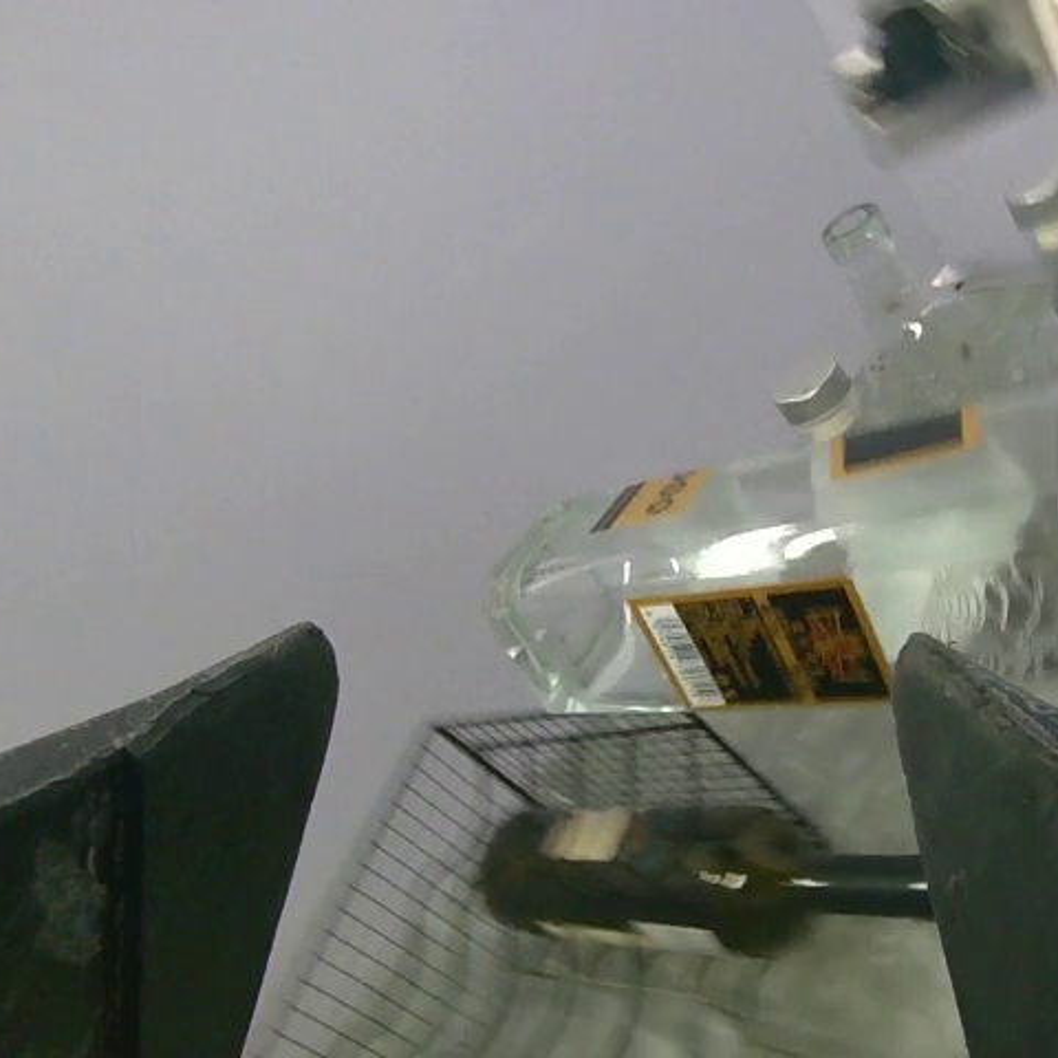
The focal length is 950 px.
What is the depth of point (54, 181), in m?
0.541
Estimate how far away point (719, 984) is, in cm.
51.3
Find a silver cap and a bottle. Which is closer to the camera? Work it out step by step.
Silver cap: pixel (818, 386), depth ≈ 41.2 cm
Bottle: pixel (675, 880), depth ≈ 48.2 cm
Depths: 41.2 < 48.2
Closer: silver cap
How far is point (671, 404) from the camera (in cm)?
77.5
